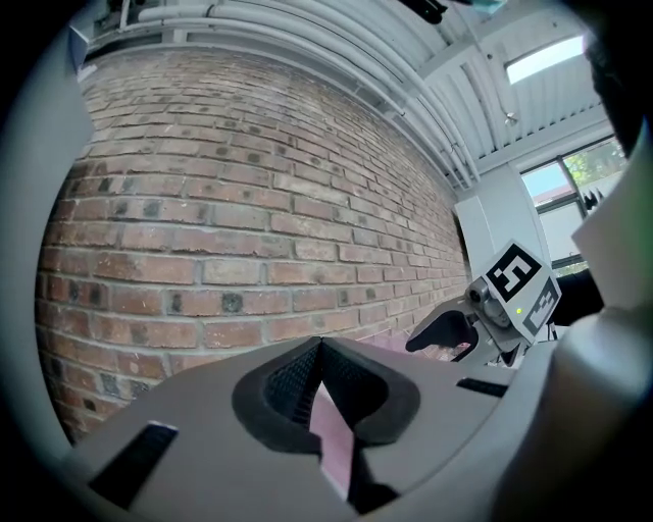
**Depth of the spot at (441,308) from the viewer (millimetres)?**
193 mm.

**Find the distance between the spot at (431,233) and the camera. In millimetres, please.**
823 mm.

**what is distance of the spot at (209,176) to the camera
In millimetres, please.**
269 mm.

